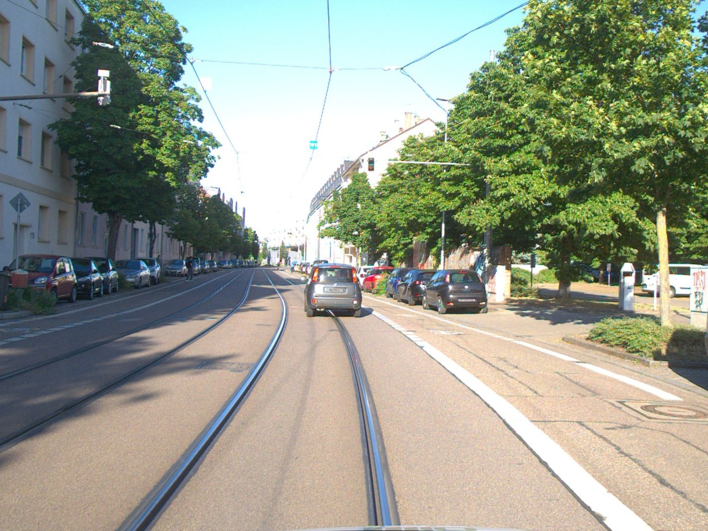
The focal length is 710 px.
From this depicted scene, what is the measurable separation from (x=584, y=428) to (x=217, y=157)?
3155 cm

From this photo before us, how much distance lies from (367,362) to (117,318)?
937cm

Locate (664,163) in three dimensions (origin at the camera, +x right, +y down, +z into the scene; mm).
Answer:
(5207, -1624, 11772)

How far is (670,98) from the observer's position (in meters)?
11.6

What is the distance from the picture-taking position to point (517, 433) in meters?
6.51

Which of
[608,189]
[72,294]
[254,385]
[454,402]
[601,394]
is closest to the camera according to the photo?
[454,402]

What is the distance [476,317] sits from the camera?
2266 centimetres

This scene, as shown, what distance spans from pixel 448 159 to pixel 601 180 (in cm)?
2166

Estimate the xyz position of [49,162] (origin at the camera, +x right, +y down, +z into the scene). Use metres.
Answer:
(-14.19, -4.58, 33.93)

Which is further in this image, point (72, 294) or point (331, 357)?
point (72, 294)

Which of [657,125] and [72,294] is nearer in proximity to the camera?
[657,125]

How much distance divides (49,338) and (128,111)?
22158 millimetres

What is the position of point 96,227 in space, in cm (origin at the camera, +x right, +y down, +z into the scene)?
(-1594, -224, 4500)

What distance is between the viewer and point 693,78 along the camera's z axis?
11462 mm

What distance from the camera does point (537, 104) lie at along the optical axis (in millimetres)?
13500

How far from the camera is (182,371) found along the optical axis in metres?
9.95

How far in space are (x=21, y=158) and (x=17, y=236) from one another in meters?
3.15

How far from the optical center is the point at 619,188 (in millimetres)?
13502

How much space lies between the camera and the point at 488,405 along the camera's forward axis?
307 inches

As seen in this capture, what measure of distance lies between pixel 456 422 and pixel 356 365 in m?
4.41

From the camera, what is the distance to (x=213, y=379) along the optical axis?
31.1 ft

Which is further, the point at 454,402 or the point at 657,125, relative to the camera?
the point at 657,125

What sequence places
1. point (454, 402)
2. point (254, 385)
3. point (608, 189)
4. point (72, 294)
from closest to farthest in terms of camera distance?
1. point (454, 402)
2. point (254, 385)
3. point (608, 189)
4. point (72, 294)
